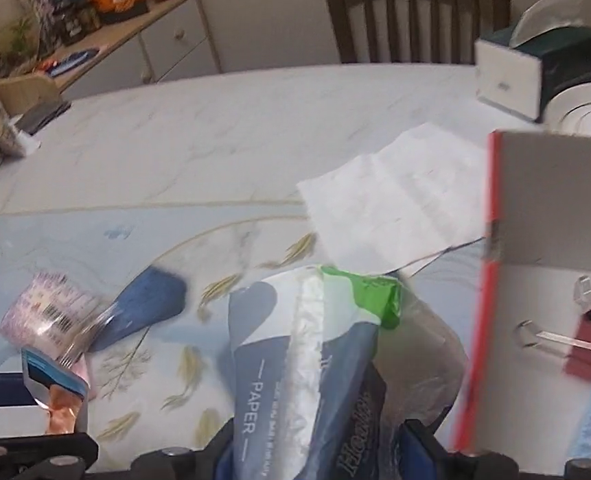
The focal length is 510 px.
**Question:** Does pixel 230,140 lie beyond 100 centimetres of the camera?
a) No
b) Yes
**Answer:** a

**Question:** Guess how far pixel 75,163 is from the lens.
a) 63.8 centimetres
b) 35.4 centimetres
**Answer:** a

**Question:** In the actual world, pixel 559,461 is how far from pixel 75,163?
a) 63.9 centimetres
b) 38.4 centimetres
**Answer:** a

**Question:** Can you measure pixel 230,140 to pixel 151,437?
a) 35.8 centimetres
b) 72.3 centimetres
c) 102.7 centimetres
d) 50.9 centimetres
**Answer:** a

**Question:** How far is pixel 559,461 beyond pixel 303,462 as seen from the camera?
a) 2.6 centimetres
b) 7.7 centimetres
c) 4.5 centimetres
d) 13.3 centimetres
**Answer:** d

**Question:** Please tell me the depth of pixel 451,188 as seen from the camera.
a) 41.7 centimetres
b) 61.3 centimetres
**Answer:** a

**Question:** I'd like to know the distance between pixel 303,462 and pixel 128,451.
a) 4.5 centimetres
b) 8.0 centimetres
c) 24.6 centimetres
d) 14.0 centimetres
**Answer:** c

